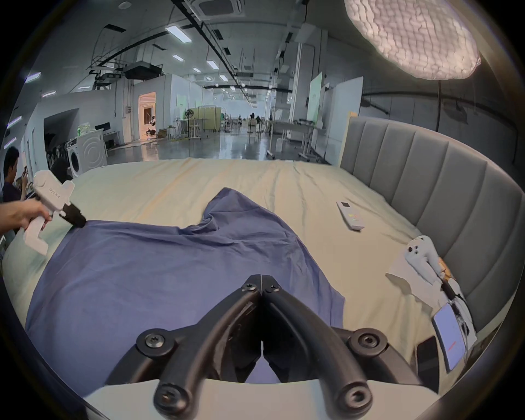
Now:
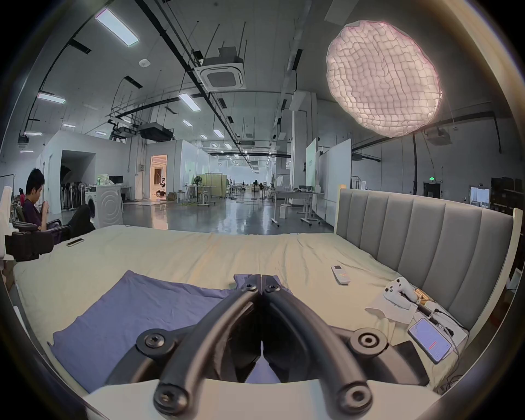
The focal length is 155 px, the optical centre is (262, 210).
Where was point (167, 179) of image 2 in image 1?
[157, 116]
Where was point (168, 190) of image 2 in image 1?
[158, 127]
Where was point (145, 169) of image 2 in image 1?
[133, 111]
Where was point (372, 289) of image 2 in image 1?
[392, 245]
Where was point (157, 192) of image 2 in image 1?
[147, 131]
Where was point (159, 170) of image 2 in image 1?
[149, 109]
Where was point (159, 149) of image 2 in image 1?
[147, 88]
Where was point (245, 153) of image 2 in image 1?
[243, 86]
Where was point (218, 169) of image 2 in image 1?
[213, 103]
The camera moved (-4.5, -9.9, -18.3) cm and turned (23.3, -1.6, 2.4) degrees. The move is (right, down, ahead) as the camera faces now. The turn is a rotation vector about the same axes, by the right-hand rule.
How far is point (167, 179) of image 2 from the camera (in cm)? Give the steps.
In image 1: (157, 116)
Lens distortion: too large to triangulate
Depth by eye ~ 641.4 cm
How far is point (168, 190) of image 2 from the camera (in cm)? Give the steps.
In image 1: (158, 127)
Lens distortion: too large to triangulate
Depth by eye ~ 646.7 cm
